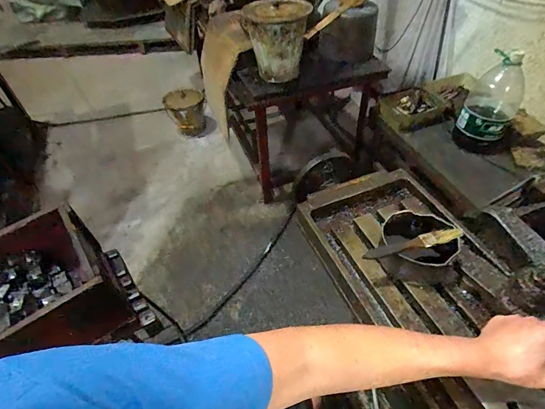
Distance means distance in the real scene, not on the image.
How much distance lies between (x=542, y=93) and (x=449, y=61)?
52.9 cm

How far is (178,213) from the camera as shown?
5.899 ft

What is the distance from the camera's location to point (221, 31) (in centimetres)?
175.6

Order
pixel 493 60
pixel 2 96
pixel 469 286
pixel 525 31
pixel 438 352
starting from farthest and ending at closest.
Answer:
pixel 2 96 → pixel 493 60 → pixel 525 31 → pixel 469 286 → pixel 438 352

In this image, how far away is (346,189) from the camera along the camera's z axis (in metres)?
0.672

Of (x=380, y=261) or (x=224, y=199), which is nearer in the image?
(x=380, y=261)

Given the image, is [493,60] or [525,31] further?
[493,60]

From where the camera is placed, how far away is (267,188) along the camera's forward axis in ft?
6.178

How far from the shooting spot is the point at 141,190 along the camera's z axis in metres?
2.182

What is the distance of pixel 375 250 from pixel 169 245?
137.4 centimetres

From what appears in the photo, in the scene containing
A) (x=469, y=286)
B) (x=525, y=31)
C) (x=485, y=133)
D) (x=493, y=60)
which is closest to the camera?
(x=469, y=286)

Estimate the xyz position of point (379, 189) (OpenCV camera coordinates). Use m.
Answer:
(0.212, -0.030, 0.677)

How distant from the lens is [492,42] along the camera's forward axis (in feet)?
5.352

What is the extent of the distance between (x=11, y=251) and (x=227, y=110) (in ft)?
5.673

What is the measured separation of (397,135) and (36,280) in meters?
1.418

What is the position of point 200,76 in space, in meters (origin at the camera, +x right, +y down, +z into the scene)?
(-0.517, -0.919, 2.462)

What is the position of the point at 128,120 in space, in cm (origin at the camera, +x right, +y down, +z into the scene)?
(-102.3, -59.4, 243.6)

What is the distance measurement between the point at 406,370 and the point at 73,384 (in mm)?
308

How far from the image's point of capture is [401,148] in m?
1.550

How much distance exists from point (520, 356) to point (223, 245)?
1.408 m

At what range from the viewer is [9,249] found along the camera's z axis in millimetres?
684

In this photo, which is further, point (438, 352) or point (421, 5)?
point (421, 5)

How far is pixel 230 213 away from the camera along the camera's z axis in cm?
182.5
